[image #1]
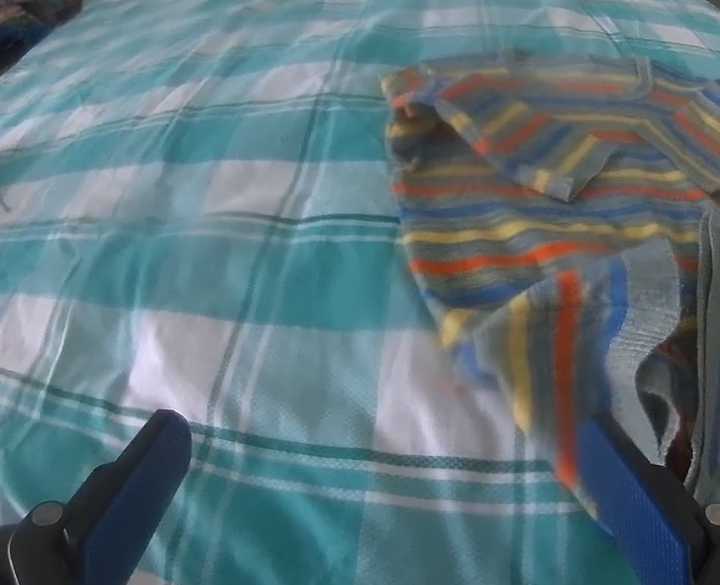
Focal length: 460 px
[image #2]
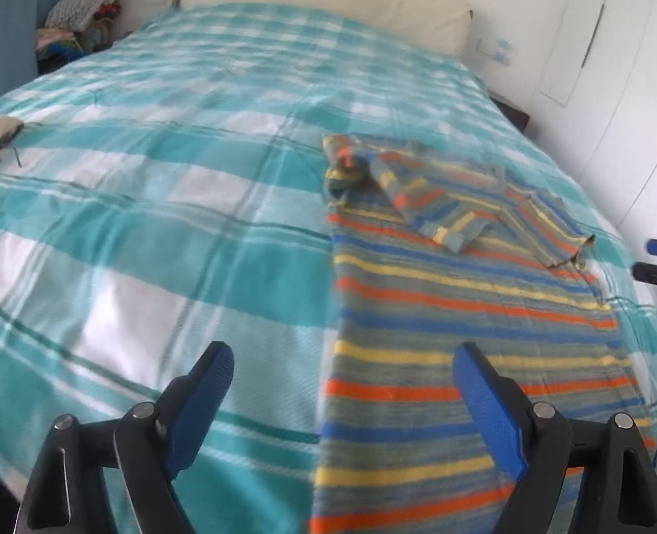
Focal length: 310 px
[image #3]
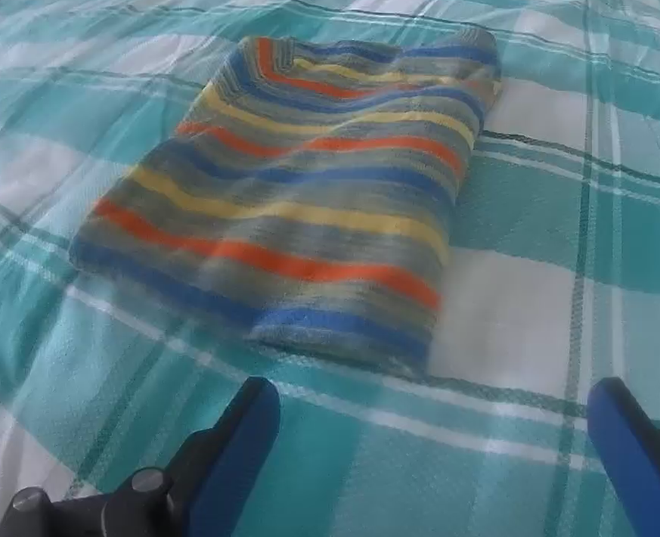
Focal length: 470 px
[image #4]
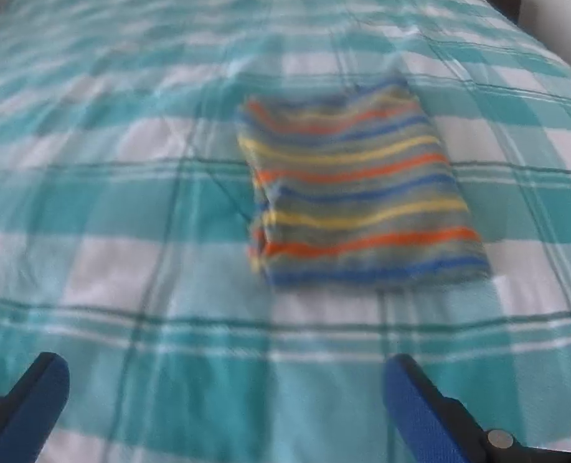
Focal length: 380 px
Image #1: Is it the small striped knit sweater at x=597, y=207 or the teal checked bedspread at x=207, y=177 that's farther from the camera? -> the teal checked bedspread
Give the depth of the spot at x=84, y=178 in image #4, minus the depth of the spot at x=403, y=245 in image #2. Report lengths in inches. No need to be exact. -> 3 in
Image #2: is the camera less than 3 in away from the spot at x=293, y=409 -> no
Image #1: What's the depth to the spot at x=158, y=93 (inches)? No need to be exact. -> 21 in
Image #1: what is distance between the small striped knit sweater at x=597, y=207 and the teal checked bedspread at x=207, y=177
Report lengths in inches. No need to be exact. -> 13 in
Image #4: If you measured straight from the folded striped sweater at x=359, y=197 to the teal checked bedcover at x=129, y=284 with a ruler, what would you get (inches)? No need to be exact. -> 8 in
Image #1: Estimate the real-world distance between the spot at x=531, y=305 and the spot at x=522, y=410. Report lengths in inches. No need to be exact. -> 2 in
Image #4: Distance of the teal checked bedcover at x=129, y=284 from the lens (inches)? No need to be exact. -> 11 in
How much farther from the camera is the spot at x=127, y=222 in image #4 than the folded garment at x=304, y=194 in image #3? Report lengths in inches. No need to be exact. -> 4 in
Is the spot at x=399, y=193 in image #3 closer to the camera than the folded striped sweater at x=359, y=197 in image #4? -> yes
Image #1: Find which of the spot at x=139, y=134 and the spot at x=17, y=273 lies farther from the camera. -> the spot at x=139, y=134
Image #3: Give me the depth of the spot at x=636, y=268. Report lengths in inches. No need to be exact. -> 8 in
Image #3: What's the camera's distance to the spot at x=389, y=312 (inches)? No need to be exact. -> 7 in
